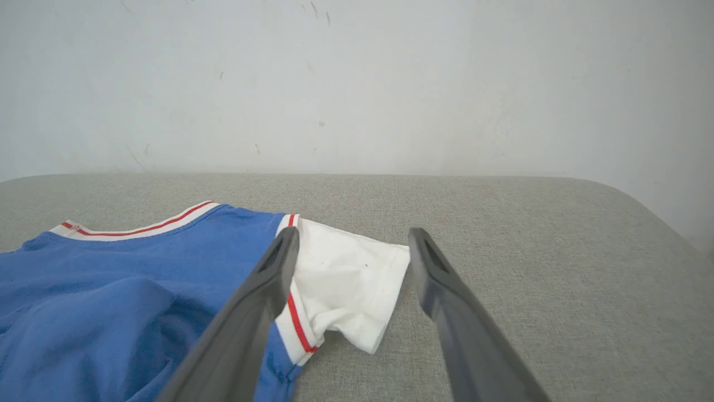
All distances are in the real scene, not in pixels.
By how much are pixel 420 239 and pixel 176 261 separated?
0.803 ft

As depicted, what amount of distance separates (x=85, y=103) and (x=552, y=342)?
29.44 inches

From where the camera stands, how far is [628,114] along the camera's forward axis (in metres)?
0.422

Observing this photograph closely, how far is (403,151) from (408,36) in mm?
181

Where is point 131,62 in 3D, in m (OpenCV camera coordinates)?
(-0.362, -0.223, 0.433)

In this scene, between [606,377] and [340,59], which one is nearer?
[606,377]

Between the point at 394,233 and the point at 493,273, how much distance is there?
0.097m

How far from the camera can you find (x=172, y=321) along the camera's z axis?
0.186 metres

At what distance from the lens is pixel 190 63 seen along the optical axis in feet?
1.410

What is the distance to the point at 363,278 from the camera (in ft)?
0.736

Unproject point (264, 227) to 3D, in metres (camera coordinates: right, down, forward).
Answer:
(-0.092, 0.028, 0.280)

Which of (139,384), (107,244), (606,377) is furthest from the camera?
(107,244)

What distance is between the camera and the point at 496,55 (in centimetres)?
39.0

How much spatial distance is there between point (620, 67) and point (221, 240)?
58.3cm

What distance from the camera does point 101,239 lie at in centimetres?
28.2

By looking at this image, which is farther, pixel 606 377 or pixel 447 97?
pixel 447 97

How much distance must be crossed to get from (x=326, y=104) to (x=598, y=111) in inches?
17.17

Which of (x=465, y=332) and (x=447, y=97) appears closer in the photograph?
(x=465, y=332)

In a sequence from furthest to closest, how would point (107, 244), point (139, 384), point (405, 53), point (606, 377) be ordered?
point (405, 53), point (107, 244), point (606, 377), point (139, 384)

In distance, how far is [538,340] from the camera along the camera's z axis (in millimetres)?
192

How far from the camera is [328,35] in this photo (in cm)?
39.2

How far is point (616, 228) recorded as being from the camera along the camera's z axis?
0.303 m

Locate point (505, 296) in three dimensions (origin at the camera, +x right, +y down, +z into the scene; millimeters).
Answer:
(122, 78, 222)
